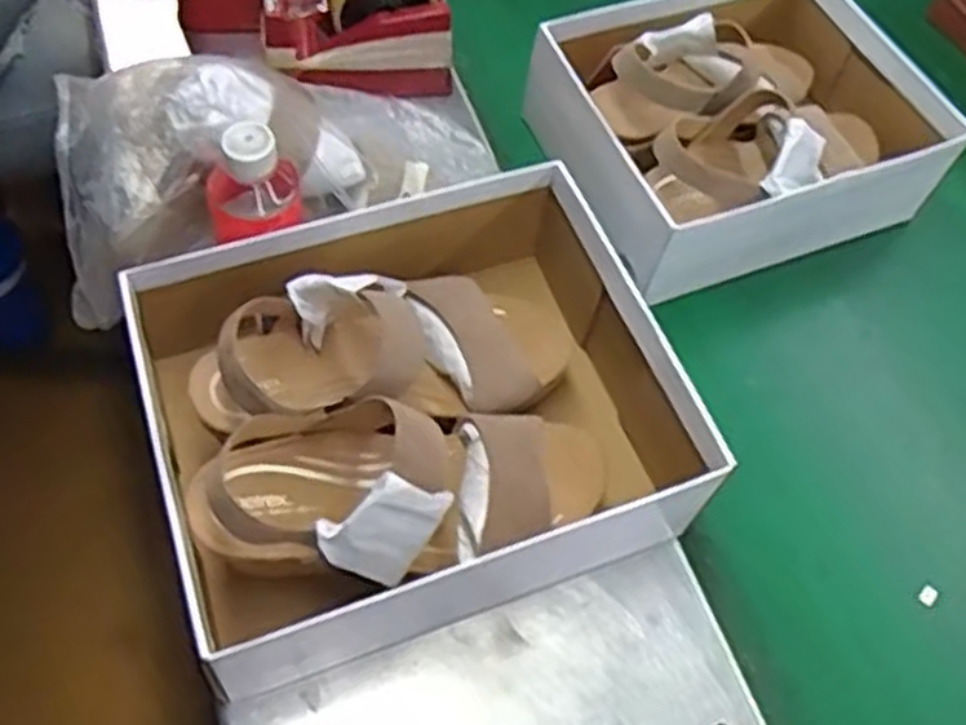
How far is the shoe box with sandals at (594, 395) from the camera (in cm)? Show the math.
Edge pixels: (160, 498), (663, 331)
Actual span ≈ 32.4 cm
Apparent span = √((663 − 160)² + (498 − 331)²) = 530 px
Focal length ≈ 970 px
Distance from the camera = focal length × actual span / apparent span = 970 × 32.4 / 530 = 59.3 cm
